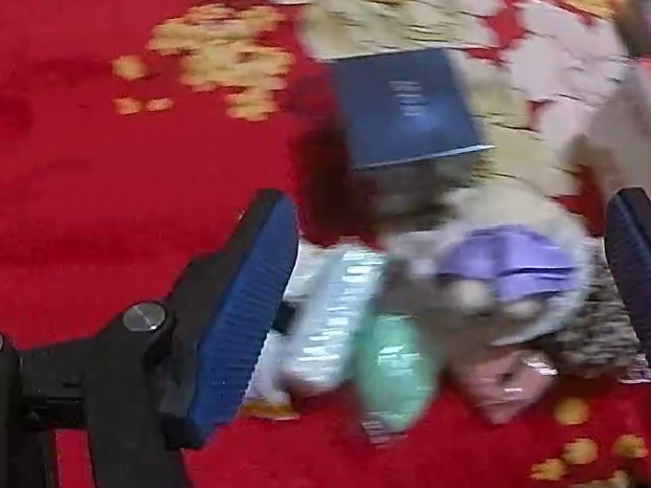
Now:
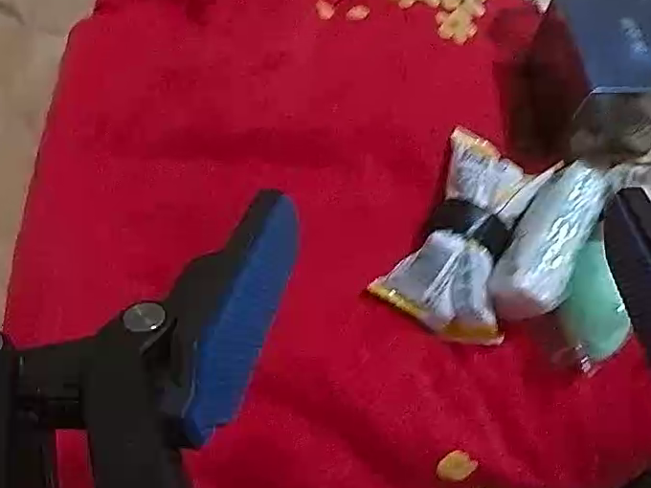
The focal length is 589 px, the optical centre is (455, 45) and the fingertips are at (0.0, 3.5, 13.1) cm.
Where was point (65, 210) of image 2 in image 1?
out of view
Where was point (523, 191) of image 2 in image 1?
[309, 271]
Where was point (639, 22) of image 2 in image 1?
[423, 82]
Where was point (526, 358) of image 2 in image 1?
[331, 429]
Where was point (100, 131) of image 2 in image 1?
out of view
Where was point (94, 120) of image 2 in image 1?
out of view
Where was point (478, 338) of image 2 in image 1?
[274, 415]
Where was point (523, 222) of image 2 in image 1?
[305, 304]
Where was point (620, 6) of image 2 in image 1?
[404, 67]
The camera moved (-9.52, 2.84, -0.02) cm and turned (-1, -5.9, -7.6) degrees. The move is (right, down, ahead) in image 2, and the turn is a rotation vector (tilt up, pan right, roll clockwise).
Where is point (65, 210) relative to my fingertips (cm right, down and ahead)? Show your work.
In image 1: out of view, so can't triangulate
Depth ≈ 23.1 cm
Right of the camera ≈ -18.9 cm
Down from the camera ≈ 8.0 cm
From the fingertips = (right, down, depth) - fingertips = (-18.9, 8.0, 23.1) - (0.0, 3.5, 13.1) = (-18.9, 4.5, 10.0) cm
Would closing now pinch that exact spot? no
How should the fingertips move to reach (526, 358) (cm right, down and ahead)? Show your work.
In image 1: (331, 429)
Lens distortion: too large to triangulate
Depth ≈ 26.1 cm
Right of the camera ≈ 3.5 cm
Down from the camera ≈ 15.5 cm
From the fingertips = (right, down, depth) - fingertips = (3.5, 15.5, 26.1) - (0.0, 3.5, 13.1) = (3.5, 12.0, 13.0) cm
Would closing now pinch that exact spot? no
